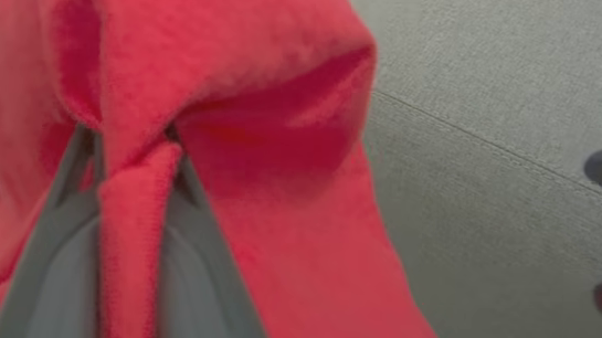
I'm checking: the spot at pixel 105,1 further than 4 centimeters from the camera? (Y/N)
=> Y.
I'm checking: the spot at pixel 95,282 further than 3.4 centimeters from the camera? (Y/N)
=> Y.
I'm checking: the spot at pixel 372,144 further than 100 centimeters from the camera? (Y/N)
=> N.
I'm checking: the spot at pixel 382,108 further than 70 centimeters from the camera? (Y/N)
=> N.
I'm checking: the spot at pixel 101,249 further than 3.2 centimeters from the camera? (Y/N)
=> Y.
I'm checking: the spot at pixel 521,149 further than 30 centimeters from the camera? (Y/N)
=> Y.
